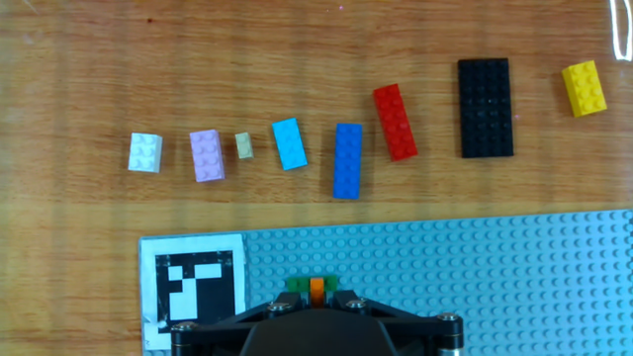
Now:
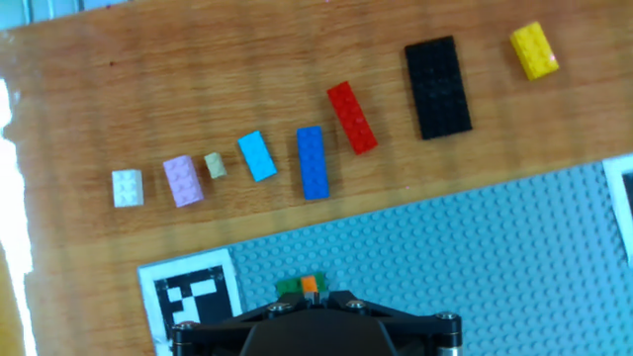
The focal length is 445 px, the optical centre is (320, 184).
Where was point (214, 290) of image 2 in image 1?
[219, 275]
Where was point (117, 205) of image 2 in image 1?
[131, 168]
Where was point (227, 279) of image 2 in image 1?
[236, 266]
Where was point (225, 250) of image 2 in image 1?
[238, 236]
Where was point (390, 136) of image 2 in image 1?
[428, 148]
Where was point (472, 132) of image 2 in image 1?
[512, 158]
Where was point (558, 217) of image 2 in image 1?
[582, 258]
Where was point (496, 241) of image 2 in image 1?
[518, 273]
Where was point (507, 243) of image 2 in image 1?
[529, 277]
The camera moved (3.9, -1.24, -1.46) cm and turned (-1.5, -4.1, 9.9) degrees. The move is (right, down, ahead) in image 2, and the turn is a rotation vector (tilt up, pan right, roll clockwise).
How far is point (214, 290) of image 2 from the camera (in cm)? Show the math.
Same point in image 1: (219, 275)
Lens distortion: small
Corrected for the turn = (219, 275) rotated by (1.5, 4.1, -9.9) degrees = (268, 275)
Shift in x = 268 − 214 = 54 px
Pixels from centre = 268 − 320 = -52 px
Depth = (focal length × move right − pixels from centre × move ahead) ÷ shift = (445 × 3.9 − (-52) × (-1.46)) ÷ 54 = (1735.5 − 75.92) ÷ 54 = 1659.58 ÷ 54 = 30.7 cm
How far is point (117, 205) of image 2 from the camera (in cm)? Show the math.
Same point in image 1: (131, 168)
Lens distortion: small
Corrected for the turn = (131, 168) rotated by (1.5, 4.1, -9.9) degrees = (166, 186)
Shift in x = 166 − 117 = 49 px
Pixels from centre = 166 − 320 = -154 px
Depth = (focal length × move right − pixels from centre × move ahead) ÷ shift = (445 × 3.9 − (-154) × (-1.46)) ÷ 49 = (1735.5 − 224.84) ÷ 49 = 1510.66 ÷ 49 = 30.8 cm
